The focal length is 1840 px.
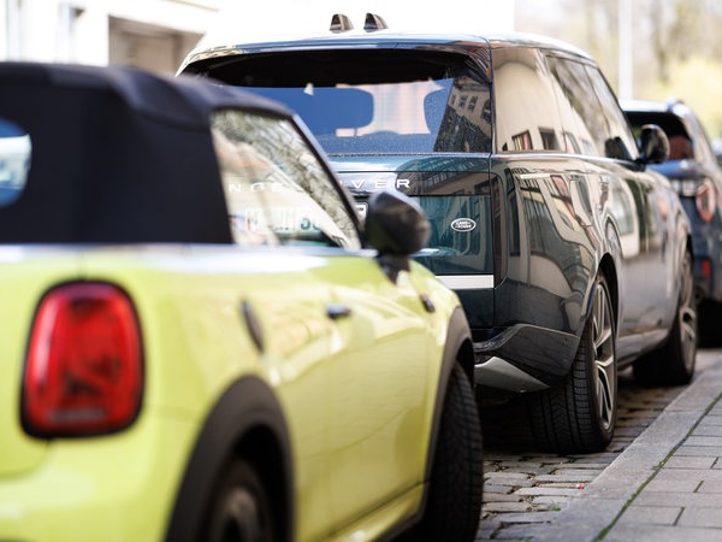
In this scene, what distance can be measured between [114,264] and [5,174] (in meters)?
0.78

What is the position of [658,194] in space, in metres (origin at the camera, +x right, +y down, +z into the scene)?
(1.65, -0.42, 10.14)

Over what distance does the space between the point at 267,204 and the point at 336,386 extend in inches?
21.2

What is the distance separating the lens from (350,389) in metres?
4.66

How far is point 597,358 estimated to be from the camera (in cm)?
831

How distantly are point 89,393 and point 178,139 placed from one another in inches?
29.0

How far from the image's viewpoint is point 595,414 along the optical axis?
8142 mm

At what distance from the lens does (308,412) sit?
4.30m

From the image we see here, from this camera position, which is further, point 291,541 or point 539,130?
point 539,130

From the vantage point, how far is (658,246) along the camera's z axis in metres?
9.83

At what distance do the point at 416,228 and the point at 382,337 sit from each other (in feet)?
1.33

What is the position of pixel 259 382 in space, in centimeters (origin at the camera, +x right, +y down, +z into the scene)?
(-22, 24, 392)

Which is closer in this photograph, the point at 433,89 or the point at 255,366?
the point at 255,366

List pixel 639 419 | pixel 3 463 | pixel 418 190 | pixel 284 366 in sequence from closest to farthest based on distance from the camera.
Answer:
pixel 3 463 → pixel 284 366 → pixel 418 190 → pixel 639 419

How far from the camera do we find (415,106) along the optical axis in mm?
7642

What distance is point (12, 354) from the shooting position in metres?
3.47

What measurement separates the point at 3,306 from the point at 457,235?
13.3 ft

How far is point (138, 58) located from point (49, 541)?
17228 millimetres

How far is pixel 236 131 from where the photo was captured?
4567 millimetres

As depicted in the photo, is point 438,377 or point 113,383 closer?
point 113,383

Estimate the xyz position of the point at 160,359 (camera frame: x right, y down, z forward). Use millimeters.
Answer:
(-382, 169, 3514)

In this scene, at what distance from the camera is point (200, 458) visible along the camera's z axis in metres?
3.57

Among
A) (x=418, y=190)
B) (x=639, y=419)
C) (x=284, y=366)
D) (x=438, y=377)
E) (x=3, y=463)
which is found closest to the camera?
(x=3, y=463)
